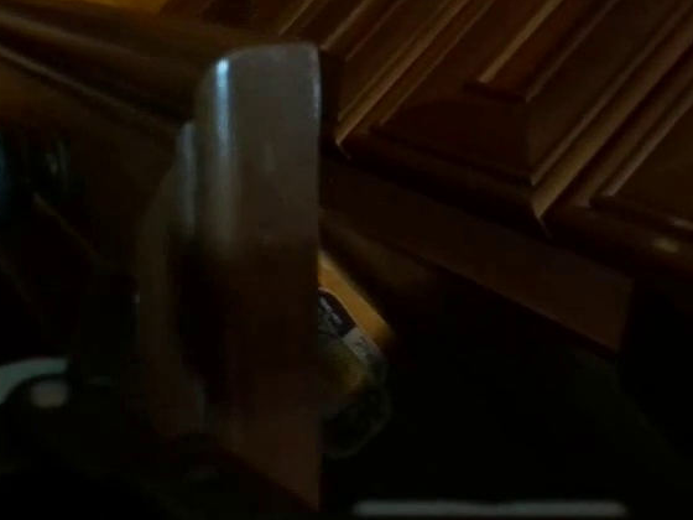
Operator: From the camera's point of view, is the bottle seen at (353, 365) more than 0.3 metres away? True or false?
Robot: true
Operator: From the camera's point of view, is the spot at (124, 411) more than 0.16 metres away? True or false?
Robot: false
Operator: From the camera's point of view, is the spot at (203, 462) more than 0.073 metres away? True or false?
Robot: true
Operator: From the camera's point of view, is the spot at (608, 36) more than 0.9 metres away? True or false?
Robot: false
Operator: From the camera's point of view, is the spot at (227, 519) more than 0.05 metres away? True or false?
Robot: true
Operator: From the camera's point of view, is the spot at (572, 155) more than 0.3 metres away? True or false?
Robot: true
